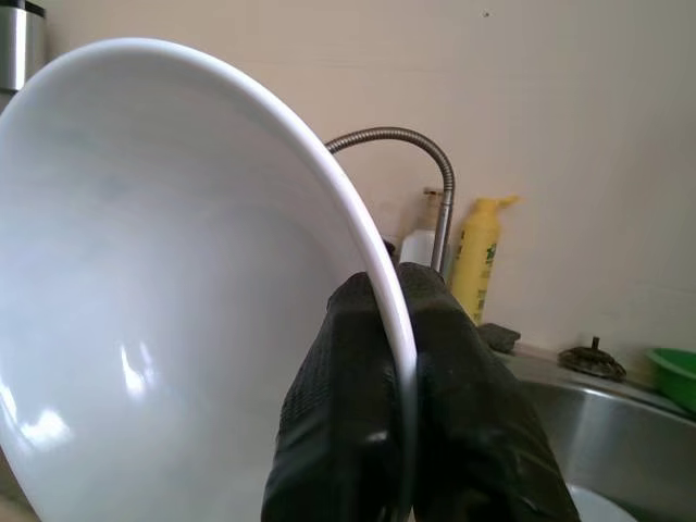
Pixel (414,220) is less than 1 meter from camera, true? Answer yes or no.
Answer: yes
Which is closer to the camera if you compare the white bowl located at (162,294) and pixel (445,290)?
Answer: The nearer one is pixel (445,290).
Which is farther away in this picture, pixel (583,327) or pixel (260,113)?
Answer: Pixel (583,327) lies farther out.
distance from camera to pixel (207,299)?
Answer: Around 0.134 meters.
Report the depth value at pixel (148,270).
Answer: Its depth is about 0.137 meters.
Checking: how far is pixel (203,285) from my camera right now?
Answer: The depth is 0.133 meters.
